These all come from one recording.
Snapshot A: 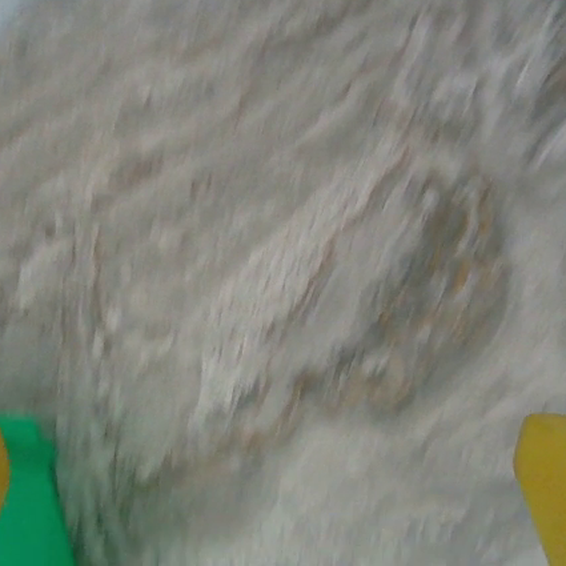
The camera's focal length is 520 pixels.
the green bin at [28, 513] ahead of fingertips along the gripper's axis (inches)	3.8
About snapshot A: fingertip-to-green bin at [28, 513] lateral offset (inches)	left 4.2
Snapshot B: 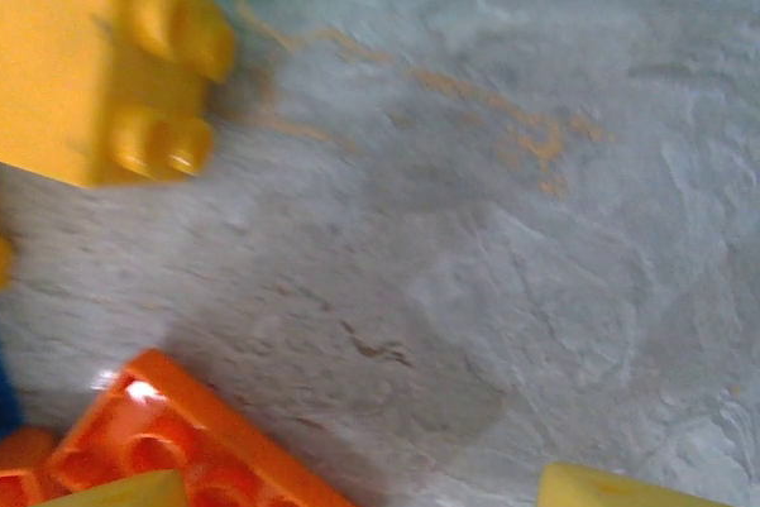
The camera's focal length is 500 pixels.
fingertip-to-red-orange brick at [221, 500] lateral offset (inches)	left 1.1
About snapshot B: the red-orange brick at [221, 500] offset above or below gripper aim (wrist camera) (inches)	down 0.3
